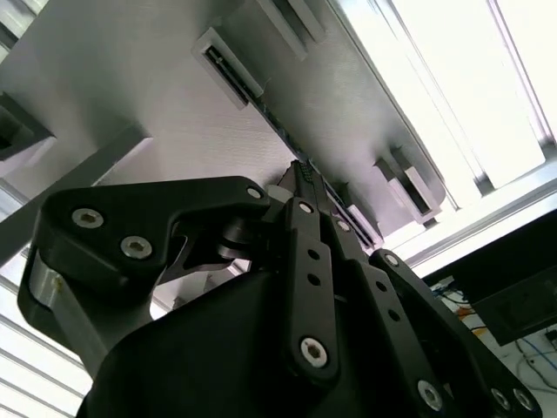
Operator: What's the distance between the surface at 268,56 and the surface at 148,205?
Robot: About 11.6 centimetres.
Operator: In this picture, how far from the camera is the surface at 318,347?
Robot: About 6.8 centimetres.
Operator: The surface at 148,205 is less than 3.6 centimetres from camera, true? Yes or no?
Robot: No.
